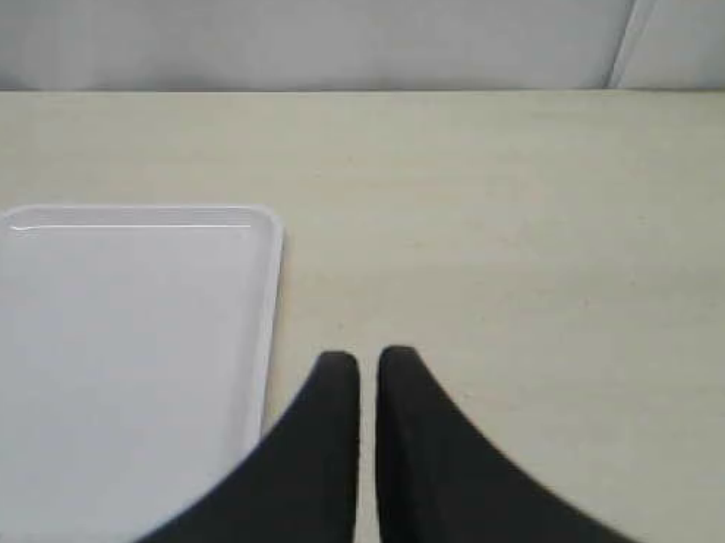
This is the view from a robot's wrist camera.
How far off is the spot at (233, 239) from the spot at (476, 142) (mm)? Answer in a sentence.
The Euclidean distance from the spot at (476, 142) to the spot at (233, 239) measures 214mm.
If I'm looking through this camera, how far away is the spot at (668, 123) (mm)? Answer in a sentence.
The scene depth at the spot at (668, 123) is 584mm.
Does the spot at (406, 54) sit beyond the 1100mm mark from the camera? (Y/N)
N
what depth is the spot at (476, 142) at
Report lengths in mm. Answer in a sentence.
The estimated depth of the spot at (476, 142) from the camera is 553mm.
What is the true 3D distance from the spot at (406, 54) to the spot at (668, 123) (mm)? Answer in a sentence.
The real-world distance between the spot at (406, 54) and the spot at (668, 123) is approximately 219mm.
